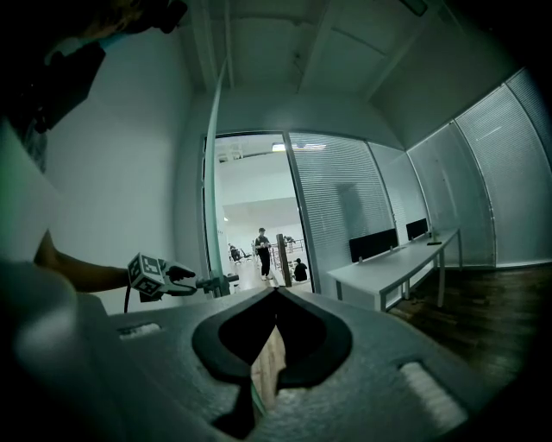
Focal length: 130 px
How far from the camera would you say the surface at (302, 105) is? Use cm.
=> 144.2cm
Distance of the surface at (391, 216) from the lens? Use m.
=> 1.389m
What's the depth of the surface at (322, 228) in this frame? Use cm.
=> 122.1cm
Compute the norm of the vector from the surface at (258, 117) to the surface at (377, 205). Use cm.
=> 180.0cm
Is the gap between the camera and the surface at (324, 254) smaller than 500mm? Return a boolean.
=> false
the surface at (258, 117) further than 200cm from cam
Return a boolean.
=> false
